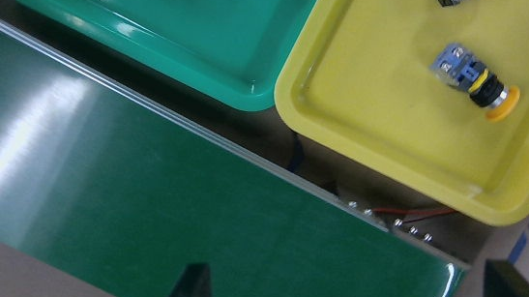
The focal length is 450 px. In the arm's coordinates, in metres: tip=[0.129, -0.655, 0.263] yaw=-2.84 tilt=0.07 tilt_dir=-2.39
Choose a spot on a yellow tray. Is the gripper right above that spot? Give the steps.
Yellow tray: at (358, 90)
Spot straight below the gripper: (308, 154)
Error right in the picture ≈ 0.047 m
Error up in the picture ≈ 0.060 m
Picture right, in the arm's axes = (cos(yaw), sin(yaw)) = (cos(-2.84), sin(-2.84)) = (-0.955, -0.297)
Picture up, in the arm's axes = (-sin(yaw), cos(yaw)) = (0.297, -0.955)
Move = error right · picture right + error up · picture up = 0.047 · (-0.955, -0.297) + 0.060 · (0.297, -0.955) = (-0.027, -0.071) m
New position = tip + move = (0.129, -0.655) + (-0.027, -0.071) = (0.102, -0.726) m
Distance to move = √((-0.027)² + (-0.071)²) = 0.076 m
Lined up (within 0.02 m)? 0.076 ≥ 0.02, so no
